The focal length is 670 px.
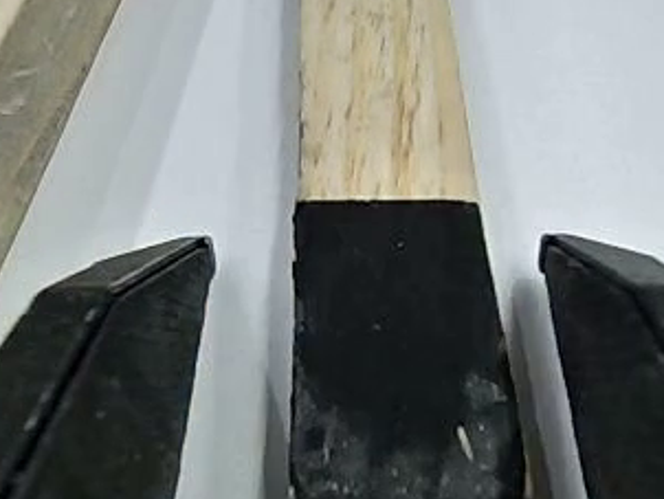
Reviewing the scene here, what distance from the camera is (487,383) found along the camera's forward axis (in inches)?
3.34

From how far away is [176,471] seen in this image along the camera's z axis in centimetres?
8.4

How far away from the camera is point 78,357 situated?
0.221 ft

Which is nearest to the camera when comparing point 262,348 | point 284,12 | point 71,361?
point 71,361

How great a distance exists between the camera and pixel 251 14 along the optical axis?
13.4cm

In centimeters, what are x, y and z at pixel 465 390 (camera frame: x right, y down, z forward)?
(1.7, 1.8, 8.5)

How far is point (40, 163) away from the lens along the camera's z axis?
0.112m

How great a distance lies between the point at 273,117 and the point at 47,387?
0.231 ft

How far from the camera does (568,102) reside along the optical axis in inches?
4.66

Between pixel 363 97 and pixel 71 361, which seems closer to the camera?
pixel 71 361

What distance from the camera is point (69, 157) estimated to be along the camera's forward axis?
0.117 meters

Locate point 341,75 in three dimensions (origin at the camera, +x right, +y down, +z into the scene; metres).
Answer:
(0.002, -0.029, 0.111)

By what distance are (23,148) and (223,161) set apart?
0.031 metres

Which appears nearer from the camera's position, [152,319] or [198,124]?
[152,319]

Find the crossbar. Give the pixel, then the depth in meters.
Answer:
[385, 51], 0.113 meters

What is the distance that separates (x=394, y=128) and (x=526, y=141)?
27mm

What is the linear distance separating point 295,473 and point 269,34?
0.281 ft

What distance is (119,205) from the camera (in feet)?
0.370
